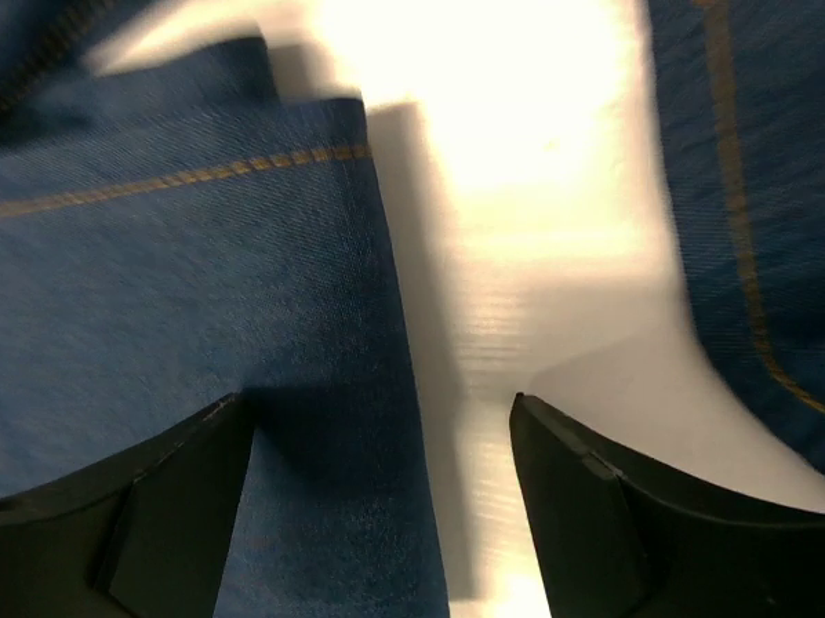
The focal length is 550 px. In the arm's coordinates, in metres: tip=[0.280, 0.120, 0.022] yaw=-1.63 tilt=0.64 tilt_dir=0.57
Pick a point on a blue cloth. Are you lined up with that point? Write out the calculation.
Blue cloth: pixel (740, 65)
Going straight down, the gripper lands at: (378, 404)
Offset right in the image ≈ 0.071 m
Offset up in the image ≈ 0.081 m
Image right, in the arm's axes = (cos(yaw), sin(yaw)) = (cos(-1.63), sin(-1.63)) = (-0.059, -0.998)
Image up, in the arm's axes = (-sin(yaw), cos(yaw)) = (0.998, -0.059)
Move = offset right × image right + offset up × image up = 0.071 × (-0.059, -0.998) + 0.081 × (0.998, -0.059) = (0.077, -0.076) m
Target = tip + move = (0.280, 0.120) + (0.077, -0.076) = (0.357, 0.044) m
Distance to move = √(0.077² + (-0.076)²) = 0.108 m
Lined up (within 0.02 m)? 0.108 ≥ 0.02, so no
